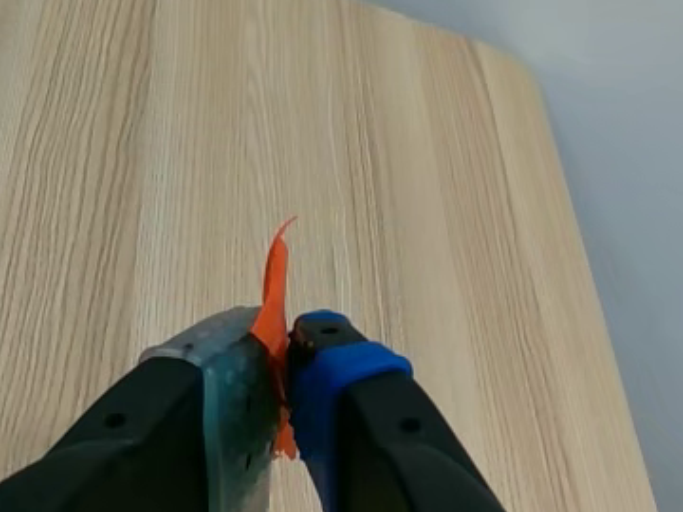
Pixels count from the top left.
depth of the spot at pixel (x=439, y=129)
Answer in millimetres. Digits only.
667
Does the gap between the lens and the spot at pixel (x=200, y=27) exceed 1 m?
No.
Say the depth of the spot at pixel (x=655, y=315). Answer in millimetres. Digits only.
862
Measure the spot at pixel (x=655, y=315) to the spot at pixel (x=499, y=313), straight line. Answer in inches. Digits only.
14.8
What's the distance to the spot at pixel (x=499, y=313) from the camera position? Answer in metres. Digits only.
0.579
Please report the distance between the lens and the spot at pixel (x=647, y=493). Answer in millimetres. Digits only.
543
